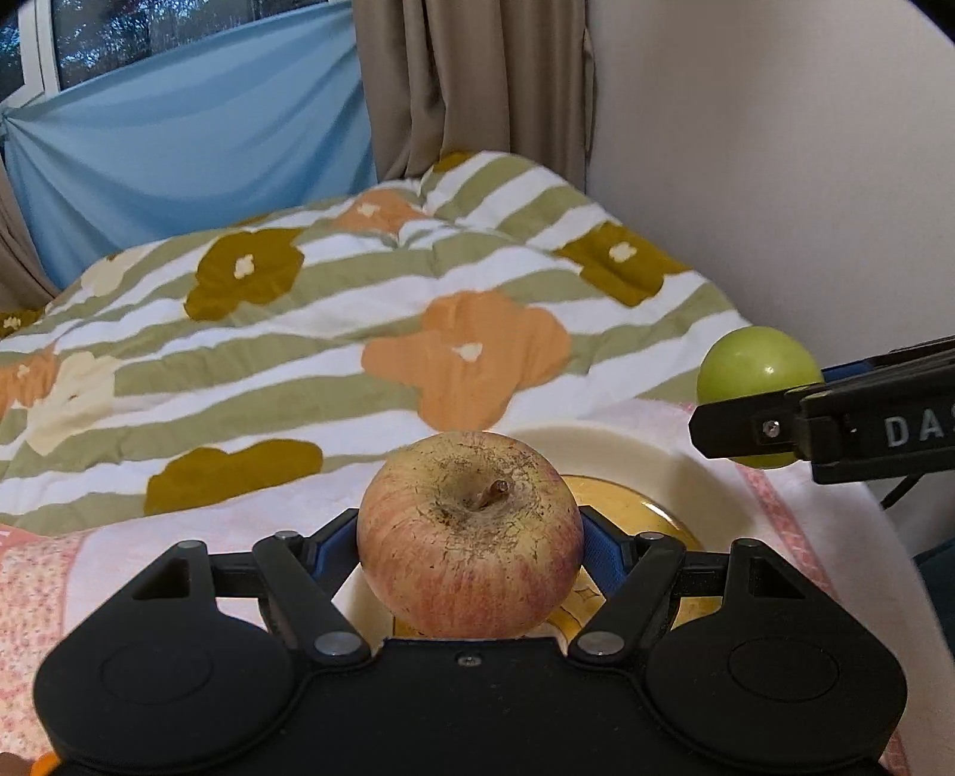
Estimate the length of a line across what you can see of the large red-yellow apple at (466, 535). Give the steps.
Actual size ≈ 6.4 cm
Edges: (357, 535), (582, 535)
Size in pixels = 582 − 357 = 225 px
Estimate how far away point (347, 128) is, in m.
1.072
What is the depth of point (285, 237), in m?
0.730
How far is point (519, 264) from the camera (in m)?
0.685
